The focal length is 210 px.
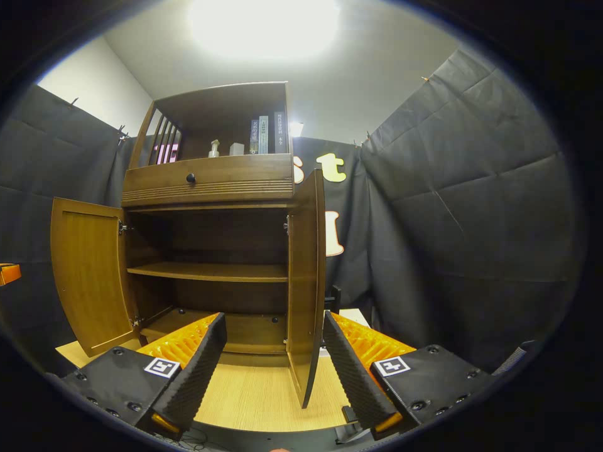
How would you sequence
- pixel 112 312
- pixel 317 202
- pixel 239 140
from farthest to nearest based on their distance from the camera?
pixel 239 140 → pixel 112 312 → pixel 317 202

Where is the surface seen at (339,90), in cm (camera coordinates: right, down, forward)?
(38.6, -134.6, 138.6)

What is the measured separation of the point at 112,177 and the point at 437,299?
6.543 feet

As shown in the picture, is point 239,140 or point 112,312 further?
point 239,140

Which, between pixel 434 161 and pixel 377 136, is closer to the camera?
pixel 434 161

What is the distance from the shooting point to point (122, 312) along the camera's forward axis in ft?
1.279

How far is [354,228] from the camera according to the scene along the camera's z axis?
4.327 ft

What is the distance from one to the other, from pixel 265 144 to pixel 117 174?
112.2 cm

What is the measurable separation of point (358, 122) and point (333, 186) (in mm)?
771

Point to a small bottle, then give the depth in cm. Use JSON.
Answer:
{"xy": [214, 148], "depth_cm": 73.4}

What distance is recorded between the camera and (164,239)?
71.0 centimetres

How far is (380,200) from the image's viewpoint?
3.934 ft

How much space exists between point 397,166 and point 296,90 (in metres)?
1.161

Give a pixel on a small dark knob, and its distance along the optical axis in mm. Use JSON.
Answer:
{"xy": [190, 177], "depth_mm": 474}

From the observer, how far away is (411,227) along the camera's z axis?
87.0cm

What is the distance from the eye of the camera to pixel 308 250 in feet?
0.970

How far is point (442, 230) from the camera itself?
65.9 cm

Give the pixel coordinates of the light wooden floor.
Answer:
(255,396)

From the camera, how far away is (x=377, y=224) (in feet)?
3.899

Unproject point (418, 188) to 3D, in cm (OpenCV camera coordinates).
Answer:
(54.5, -19.9, 81.2)
